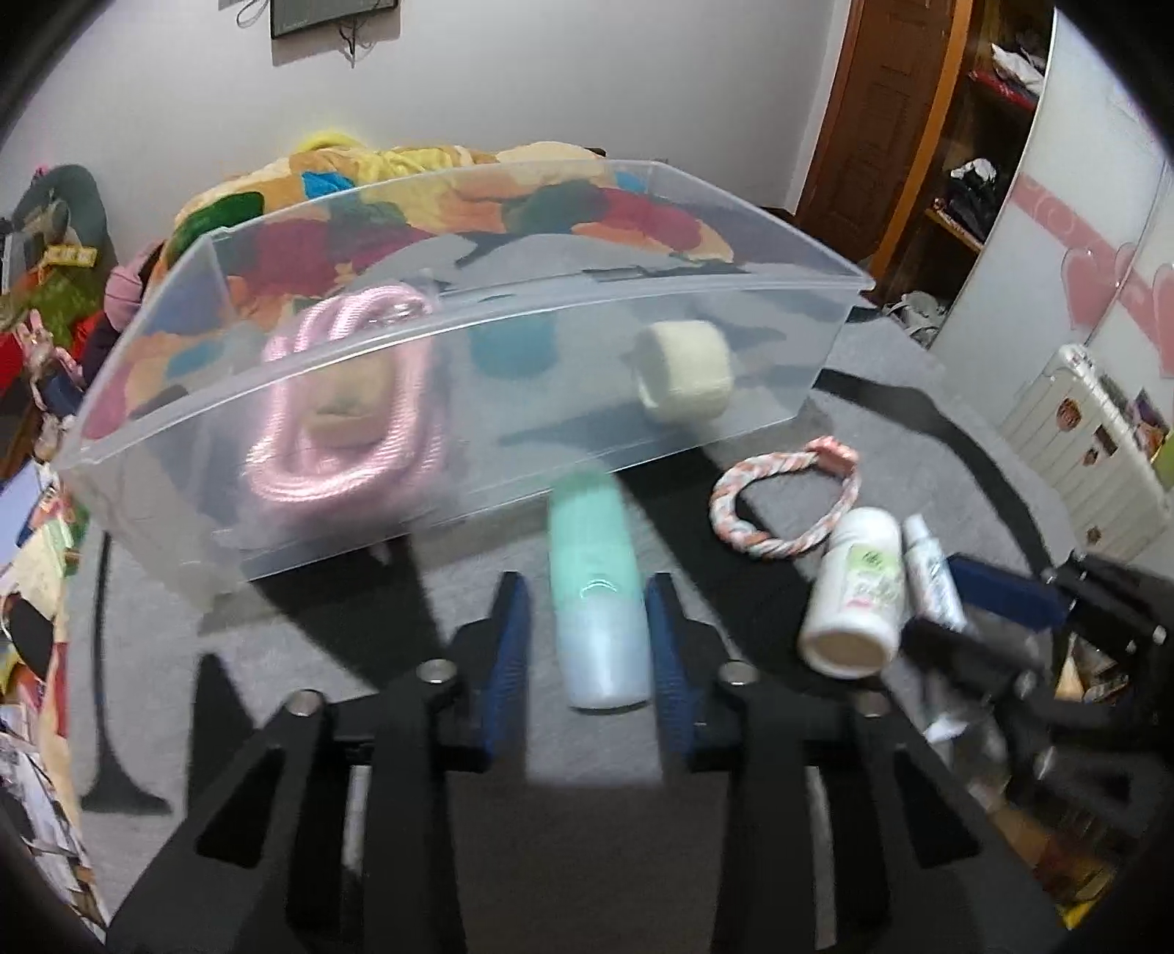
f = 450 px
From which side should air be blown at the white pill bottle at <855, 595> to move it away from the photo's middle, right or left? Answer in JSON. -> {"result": "left"}
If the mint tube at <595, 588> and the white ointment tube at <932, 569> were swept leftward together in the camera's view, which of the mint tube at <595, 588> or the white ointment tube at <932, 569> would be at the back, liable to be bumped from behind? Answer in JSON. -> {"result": "the white ointment tube"}
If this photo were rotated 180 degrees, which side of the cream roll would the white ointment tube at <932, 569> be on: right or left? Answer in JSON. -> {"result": "left"}
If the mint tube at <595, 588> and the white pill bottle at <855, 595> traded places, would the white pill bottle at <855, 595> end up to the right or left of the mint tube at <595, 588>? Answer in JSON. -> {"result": "left"}
